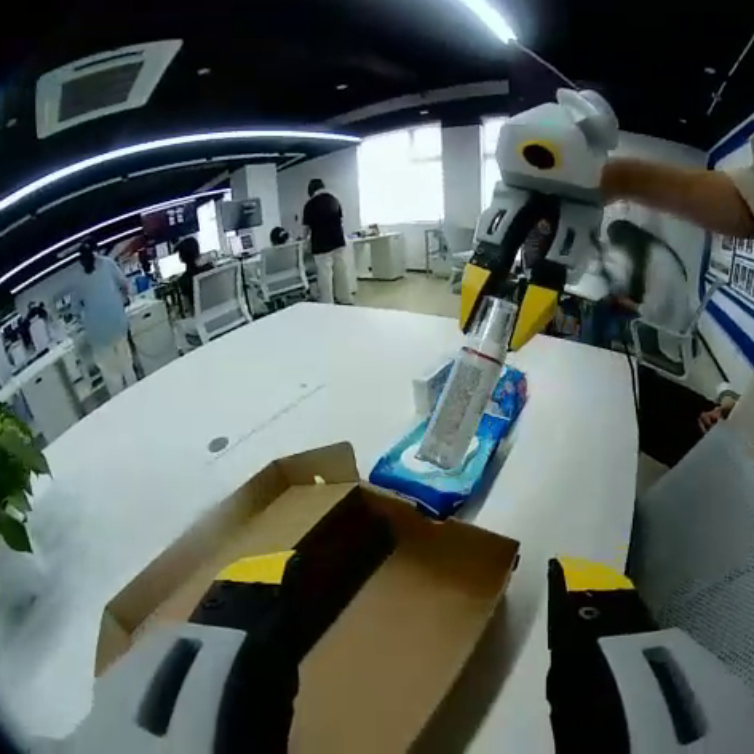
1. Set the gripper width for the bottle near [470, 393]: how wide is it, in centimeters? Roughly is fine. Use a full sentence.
A grasp on the bottle near [470, 393] requires a jaw opening of about 3 cm.
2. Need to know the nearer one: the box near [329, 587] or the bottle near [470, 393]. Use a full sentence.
The nearer to the camera, of the box near [329, 587] and the bottle near [470, 393], is the bottle.
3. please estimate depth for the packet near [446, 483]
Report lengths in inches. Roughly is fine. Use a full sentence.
In camera coordinates, the packet near [446, 483] has a depth of 14 in.
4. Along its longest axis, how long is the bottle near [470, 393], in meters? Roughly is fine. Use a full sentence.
The length of the bottle near [470, 393] is about 0.12 m.
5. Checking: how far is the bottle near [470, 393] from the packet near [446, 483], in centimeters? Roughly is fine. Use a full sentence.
The distance from the bottle near [470, 393] to the packet near [446, 483] is 17 cm.
